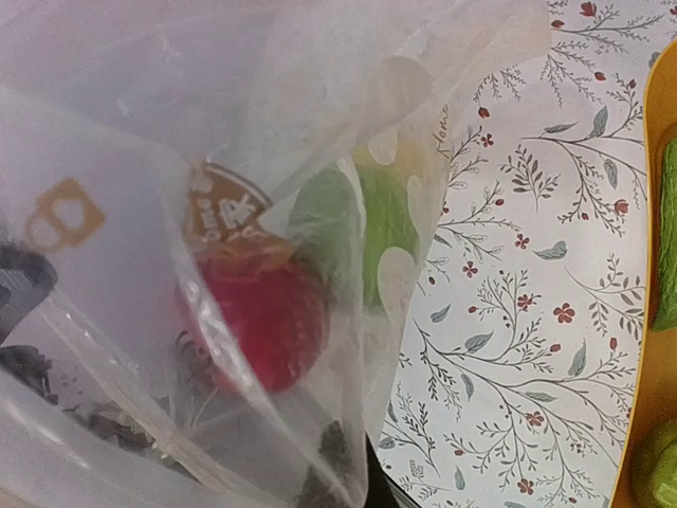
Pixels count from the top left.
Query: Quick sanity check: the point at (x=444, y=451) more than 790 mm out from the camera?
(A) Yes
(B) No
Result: B
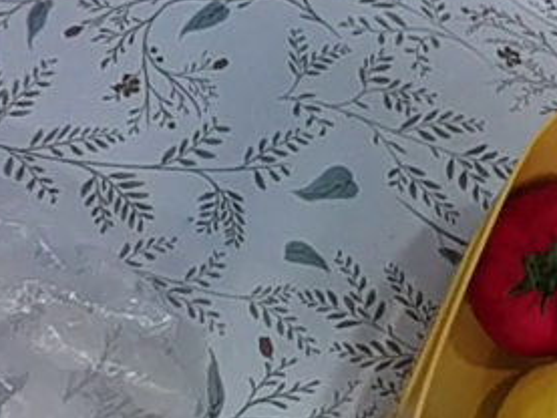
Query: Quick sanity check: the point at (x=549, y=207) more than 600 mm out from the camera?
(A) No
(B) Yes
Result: A
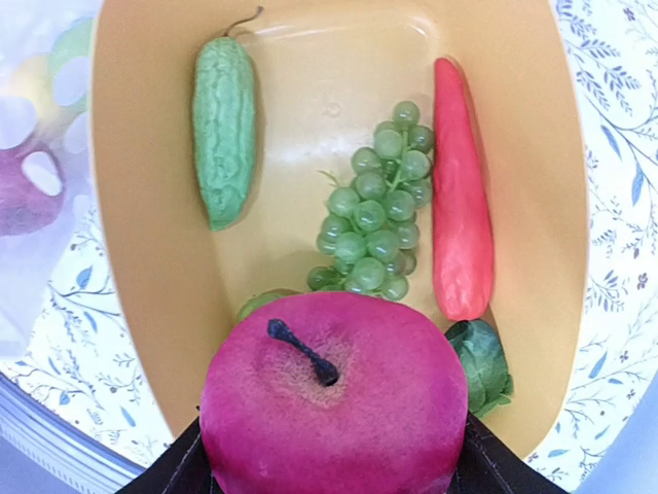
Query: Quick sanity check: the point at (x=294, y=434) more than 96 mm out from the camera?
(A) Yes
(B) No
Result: B
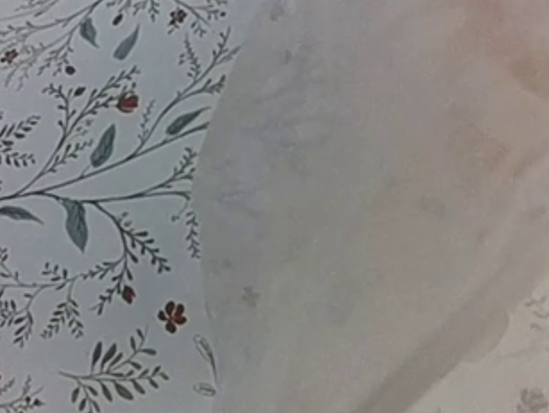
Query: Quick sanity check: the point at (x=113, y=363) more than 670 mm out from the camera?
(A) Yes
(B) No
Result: B
